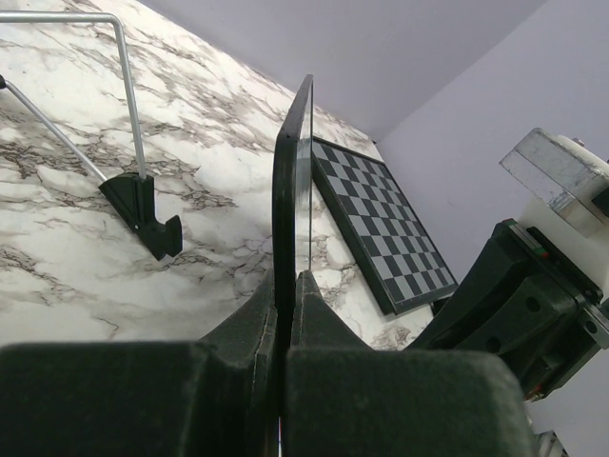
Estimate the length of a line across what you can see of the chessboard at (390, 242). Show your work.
True span ≈ 31.2 cm
Edges: (340, 147), (423, 303)
Span in pixels = √((423 - 340)² + (303 - 147)²) = 177 px
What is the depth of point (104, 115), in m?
0.34
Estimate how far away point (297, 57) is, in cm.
68.4
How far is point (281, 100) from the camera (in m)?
0.66
